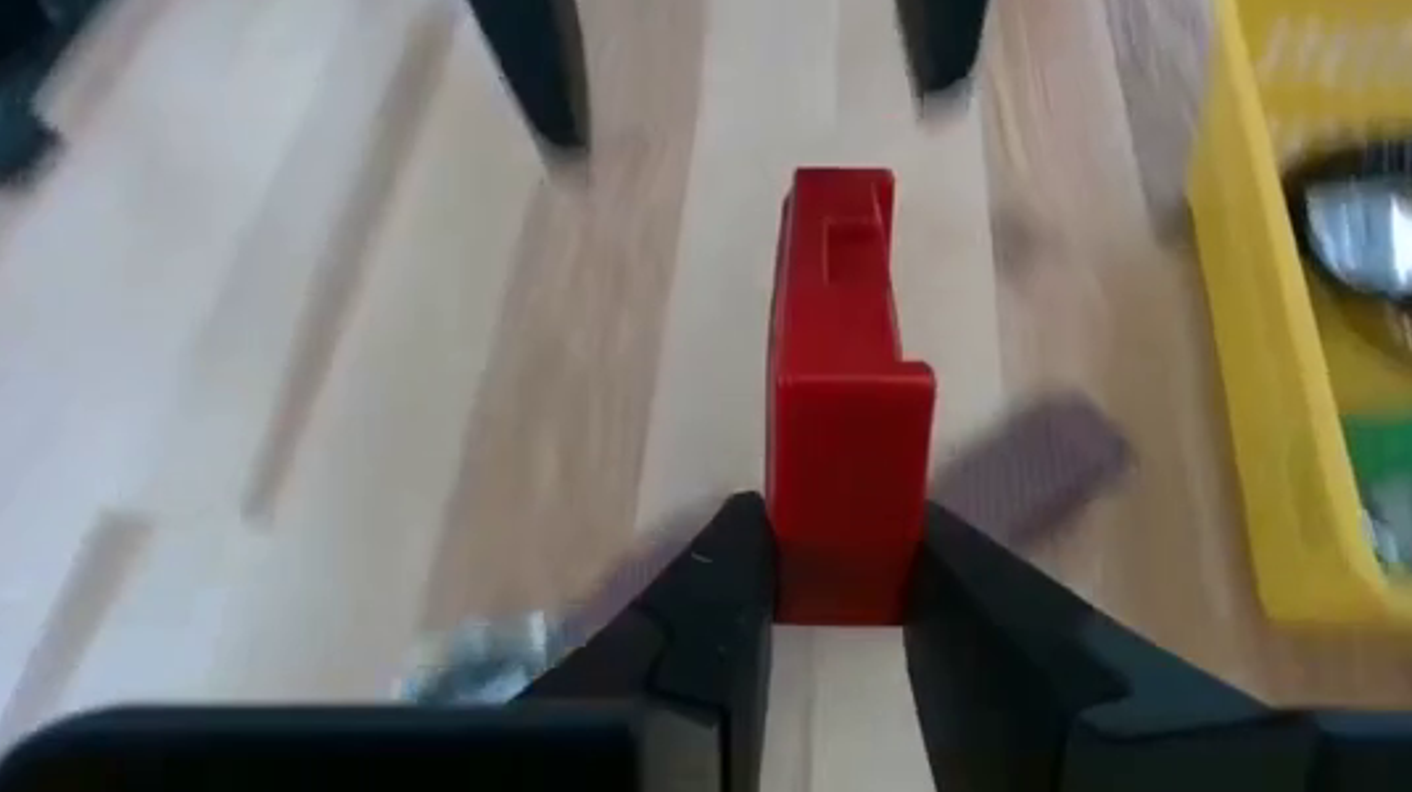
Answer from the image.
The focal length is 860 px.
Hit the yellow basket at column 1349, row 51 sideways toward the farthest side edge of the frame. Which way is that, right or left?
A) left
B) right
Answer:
A) left
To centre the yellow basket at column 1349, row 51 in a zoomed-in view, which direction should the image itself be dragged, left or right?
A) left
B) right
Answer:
A) left
